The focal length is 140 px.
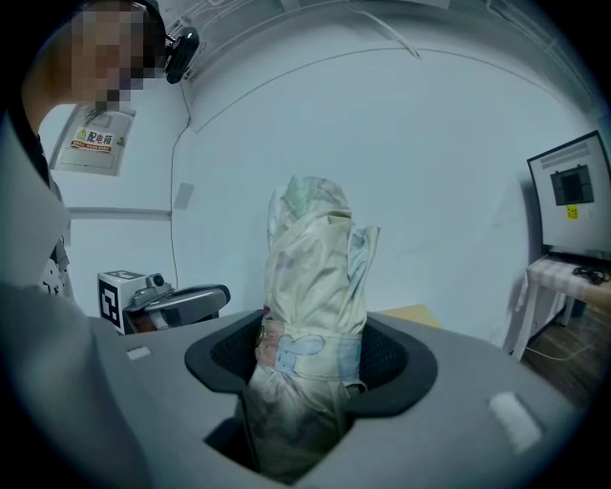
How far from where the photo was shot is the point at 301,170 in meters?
0.610

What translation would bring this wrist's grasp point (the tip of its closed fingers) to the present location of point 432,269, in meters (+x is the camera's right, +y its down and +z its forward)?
(0.517, 0.061, 0.363)

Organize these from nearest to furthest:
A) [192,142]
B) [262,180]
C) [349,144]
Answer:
[349,144]
[262,180]
[192,142]

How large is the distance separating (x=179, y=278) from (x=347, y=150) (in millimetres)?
1463

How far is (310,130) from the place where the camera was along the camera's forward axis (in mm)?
583

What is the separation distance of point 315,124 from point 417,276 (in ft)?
2.657

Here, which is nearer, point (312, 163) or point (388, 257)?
point (388, 257)

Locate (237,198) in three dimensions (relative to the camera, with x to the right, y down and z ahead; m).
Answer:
(-0.380, -0.237, 0.724)

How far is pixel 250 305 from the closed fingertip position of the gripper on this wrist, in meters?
0.764

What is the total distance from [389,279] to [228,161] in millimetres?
1036

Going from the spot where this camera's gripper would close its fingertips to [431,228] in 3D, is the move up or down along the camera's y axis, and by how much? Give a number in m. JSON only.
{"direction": "up", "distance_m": 0.104}

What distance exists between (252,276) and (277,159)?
604 mm

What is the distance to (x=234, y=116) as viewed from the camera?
70.7 cm

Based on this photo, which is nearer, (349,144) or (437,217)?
(437,217)

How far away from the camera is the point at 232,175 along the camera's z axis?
0.727m

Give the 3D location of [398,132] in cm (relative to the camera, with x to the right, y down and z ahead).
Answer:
(39.5, -47.3, 47.1)

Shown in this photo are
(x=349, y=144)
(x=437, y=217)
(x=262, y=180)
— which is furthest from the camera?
(x=262, y=180)

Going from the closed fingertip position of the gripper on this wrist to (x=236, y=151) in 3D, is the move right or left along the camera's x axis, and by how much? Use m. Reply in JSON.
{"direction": "left", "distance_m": 0.404}

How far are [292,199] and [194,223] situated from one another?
108.5cm

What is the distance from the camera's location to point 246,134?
26.98 inches

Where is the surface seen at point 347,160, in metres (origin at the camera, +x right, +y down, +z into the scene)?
(0.168, -0.339, 0.549)

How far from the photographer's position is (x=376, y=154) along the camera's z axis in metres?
0.511

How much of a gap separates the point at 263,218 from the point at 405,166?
0.668 m

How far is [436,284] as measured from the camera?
0.465 meters

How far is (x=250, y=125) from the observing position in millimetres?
675

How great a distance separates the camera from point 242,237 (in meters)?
0.728

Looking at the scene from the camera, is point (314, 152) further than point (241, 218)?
No
